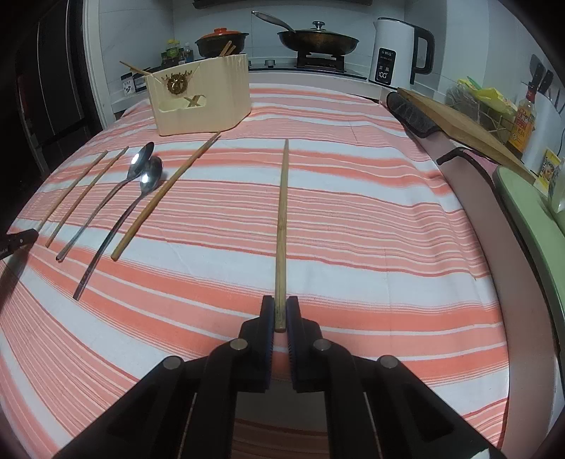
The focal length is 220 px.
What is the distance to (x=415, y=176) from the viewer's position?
212 mm

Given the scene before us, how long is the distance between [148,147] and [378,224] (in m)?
0.300

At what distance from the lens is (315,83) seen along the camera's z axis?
1.631 feet

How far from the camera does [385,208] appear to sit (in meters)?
0.185

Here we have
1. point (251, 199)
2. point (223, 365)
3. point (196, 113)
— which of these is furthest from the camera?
point (196, 113)

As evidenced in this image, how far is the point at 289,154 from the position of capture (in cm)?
24.5

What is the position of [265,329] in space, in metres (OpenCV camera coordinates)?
(-0.006, 0.038, 0.091)

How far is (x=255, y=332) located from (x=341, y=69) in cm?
92.0

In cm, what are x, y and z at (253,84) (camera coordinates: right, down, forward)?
(-7.4, -47.6, 51.8)

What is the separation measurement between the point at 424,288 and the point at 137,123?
645 mm

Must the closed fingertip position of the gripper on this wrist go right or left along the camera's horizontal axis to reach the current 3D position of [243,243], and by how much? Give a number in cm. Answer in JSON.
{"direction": "left", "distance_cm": 2.7}

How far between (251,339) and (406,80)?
0.731 m

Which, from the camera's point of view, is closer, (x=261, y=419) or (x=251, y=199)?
(x=261, y=419)

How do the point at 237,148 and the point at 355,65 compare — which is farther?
the point at 355,65

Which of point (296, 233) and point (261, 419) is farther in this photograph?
point (296, 233)

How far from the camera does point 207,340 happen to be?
0.382ft

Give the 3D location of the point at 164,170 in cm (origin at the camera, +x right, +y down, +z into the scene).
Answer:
(-14.6, -9.3, 23.8)

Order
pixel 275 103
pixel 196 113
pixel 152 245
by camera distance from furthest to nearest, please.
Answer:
1. pixel 275 103
2. pixel 196 113
3. pixel 152 245

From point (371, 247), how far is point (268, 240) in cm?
8.0

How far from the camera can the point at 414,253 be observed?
151mm

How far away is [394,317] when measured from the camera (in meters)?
0.121

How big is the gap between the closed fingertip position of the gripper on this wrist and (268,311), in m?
0.023

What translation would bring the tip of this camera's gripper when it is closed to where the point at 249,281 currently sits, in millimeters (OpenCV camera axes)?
(-20, -11, 13)

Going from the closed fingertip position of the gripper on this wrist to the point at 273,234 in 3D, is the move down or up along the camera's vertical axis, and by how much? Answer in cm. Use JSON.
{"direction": "up", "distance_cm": 4.4}

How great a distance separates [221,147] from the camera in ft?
0.877

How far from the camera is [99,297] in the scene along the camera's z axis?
128 millimetres

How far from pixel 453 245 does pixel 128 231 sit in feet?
0.971
